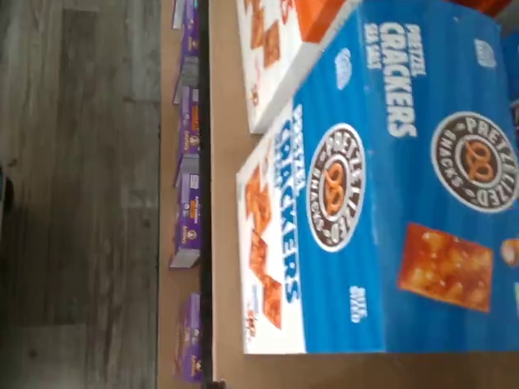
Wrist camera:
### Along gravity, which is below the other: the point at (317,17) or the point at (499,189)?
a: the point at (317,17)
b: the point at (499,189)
a

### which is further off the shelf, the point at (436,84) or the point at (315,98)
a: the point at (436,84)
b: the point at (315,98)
a

